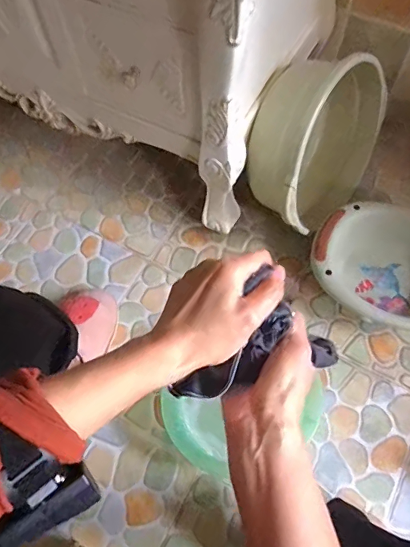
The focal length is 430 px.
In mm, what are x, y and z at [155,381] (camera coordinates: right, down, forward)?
(-36, 79, 317)

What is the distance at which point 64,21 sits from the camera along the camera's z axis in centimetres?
69.6

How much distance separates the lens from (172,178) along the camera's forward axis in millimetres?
1003

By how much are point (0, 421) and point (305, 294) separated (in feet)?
2.261

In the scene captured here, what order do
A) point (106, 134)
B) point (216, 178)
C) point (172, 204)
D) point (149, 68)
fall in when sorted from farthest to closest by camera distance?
point (172, 204) → point (106, 134) → point (216, 178) → point (149, 68)

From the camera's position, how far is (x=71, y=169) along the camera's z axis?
103.4 cm

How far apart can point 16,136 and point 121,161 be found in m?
0.277

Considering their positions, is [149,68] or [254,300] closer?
[254,300]

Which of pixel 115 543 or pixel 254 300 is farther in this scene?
pixel 115 543

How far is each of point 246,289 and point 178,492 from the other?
0.518m

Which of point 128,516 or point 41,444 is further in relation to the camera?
point 128,516

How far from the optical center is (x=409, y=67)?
926 mm

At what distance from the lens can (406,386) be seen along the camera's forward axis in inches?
30.61

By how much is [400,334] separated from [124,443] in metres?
0.544

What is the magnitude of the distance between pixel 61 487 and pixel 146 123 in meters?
0.642

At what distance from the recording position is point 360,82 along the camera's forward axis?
891mm

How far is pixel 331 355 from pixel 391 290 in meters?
0.564

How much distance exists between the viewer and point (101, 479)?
28.45 inches

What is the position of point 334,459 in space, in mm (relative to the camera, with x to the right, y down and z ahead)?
(217, 312, 731)

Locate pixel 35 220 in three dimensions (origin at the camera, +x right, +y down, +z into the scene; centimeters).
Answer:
(-37.7, -11.8, 96.4)

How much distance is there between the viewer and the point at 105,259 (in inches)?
36.14

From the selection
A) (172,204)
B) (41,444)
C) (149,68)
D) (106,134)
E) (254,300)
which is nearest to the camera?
(41,444)

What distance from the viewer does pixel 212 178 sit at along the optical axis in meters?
0.749
